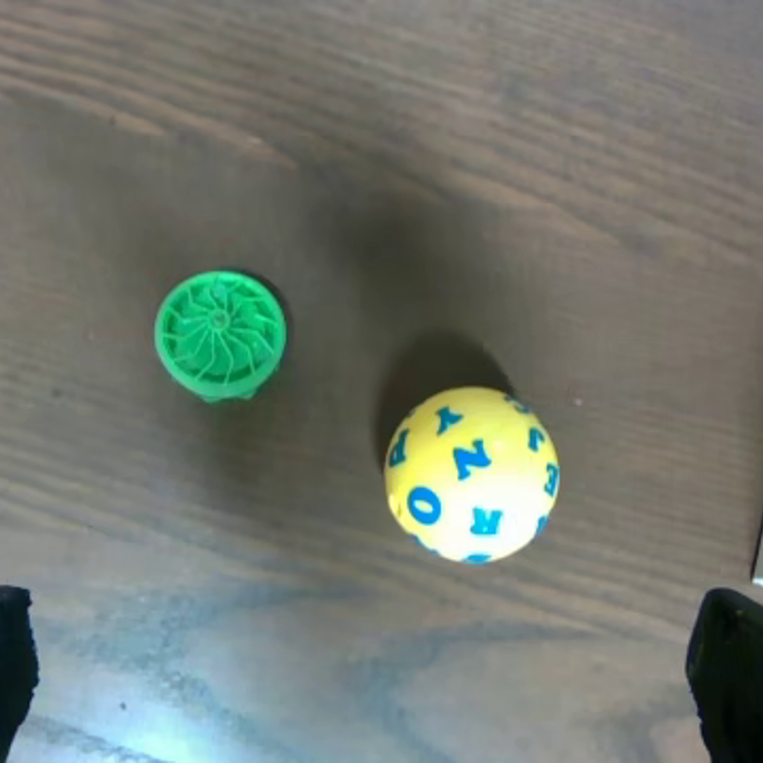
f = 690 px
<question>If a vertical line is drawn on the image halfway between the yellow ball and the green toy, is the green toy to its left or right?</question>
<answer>left</answer>
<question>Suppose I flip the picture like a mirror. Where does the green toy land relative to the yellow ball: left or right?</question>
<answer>right</answer>
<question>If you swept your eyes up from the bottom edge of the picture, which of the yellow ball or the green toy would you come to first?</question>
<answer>the yellow ball</answer>
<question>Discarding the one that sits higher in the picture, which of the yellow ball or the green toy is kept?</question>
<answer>the yellow ball</answer>
